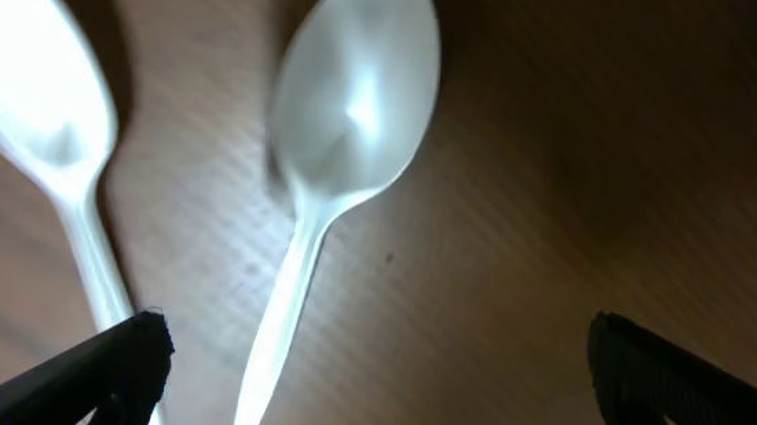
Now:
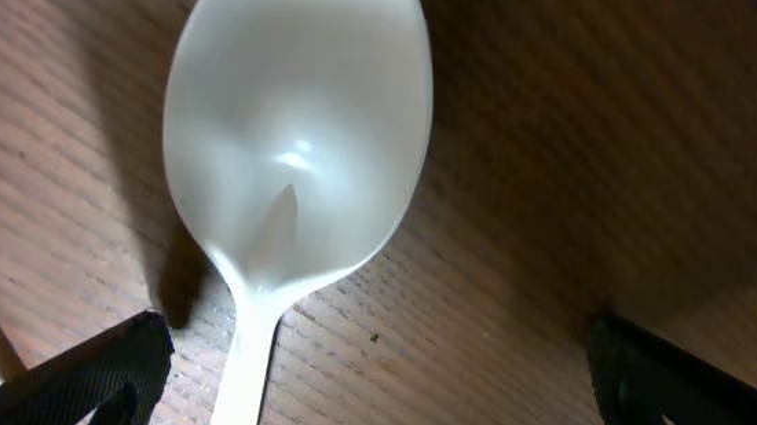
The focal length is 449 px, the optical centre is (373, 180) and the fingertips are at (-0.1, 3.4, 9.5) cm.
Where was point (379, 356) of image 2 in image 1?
[390, 276]
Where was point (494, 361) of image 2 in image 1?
[473, 284]
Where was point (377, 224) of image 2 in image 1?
[398, 153]
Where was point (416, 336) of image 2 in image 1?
[419, 258]
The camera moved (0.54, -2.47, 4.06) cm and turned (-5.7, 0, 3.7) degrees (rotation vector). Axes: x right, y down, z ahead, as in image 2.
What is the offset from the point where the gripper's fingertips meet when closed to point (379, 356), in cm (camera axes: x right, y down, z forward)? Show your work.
Match in image 1: (390, 276)
Lens distortion: small
Corrected for the turn = (390, 276) rotated by (5.7, 0, -3.7) degrees = (394, 229)
Disparity in y = 229 - 356 = -127 px
Pixels from centre = 229 - 180 = 49 px
Depth = (focal length * move down - pixels from centre * move ahead) / disparity = (449 * (-2.47) - 49 * 4.06) / (-127) = (-1109.03 - 198.94) / (-127) = -1307.97 / (-127) = 10.3 cm
Right of the camera = (x - centre x) * depth / focal length = (379 - 373) * 10.3 / 449 = 0.1 cm
Down from the camera = (y - centre y) * depth / focal length = (356 - 180) * 10.3 / 449 = 4.0 cm
From the fingertips = (right, down, depth) - fingertips = (0.1, 4.0, 10.3) - (-0.1, 3.4, 9.5) = (0.2, 0.6, 0.8) cm
Would the fingertips close on that exact spot? yes
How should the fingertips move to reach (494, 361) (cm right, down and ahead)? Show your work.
Match in image 1: (473, 284)
Lens distortion: small
Corrected for the turn = (473, 284) rotated by (5.7, 0, -3.7) degrees = (476, 231)
Disparity in y = 231 - 361 = -130 px
Pixels from centre = 231 - 180 = 51 px
Depth = (focal length * move down - pixels from centre * move ahead) / disparity = (449 * (-2.47) - 51 * 4.06) / (-130) = (-1109.03 - 207.06) / (-130) = -1316.09 / (-130) = 10.1 cm
Right of the camera = (x - centre x) * depth / focal length = (494 - 373) * 10.1 / 449 = 2.7 cm
Down from the camera = (y - centre y) * depth / focal length = (361 - 180) * 10.1 / 449 = 4.1 cm
From the fingertips = (right, down, depth) - fingertips = (2.7, 4.1, 10.1) - (-0.1, 3.4, 9.5) = (2.8, 0.7, 0.6) cm
Would the fingertips close on that exact spot? maybe
